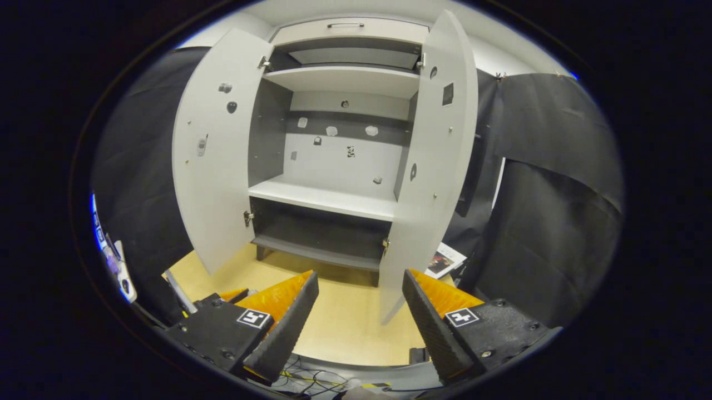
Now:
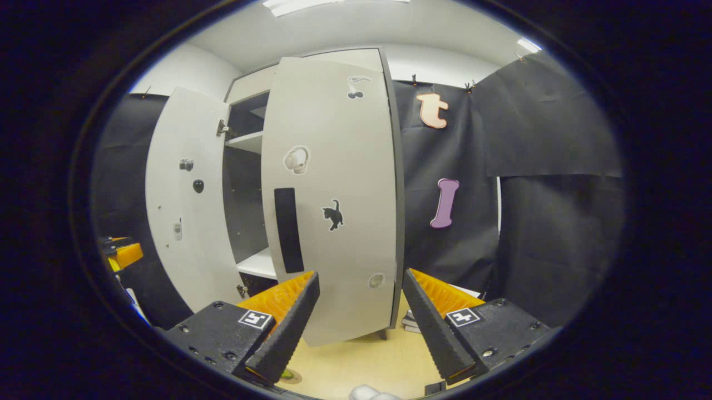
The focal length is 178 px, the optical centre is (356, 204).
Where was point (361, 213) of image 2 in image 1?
moved
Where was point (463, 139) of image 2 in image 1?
[480, 117]
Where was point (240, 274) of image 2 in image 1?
[250, 198]
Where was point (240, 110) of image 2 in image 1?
[281, 51]
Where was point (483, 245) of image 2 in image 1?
[476, 216]
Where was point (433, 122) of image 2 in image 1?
hidden
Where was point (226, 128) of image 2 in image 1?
[266, 63]
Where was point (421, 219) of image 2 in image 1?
hidden
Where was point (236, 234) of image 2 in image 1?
[253, 157]
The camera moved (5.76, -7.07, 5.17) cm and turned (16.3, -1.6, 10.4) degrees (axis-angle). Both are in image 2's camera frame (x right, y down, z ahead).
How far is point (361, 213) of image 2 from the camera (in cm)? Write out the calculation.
Match in image 1: it moved, so can't triangulate
Depth ≈ 34.3 cm
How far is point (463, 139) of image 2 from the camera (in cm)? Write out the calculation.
Match in image 1: (480, 117)
Lens distortion: too large to triangulate
Depth ≈ 82.6 cm
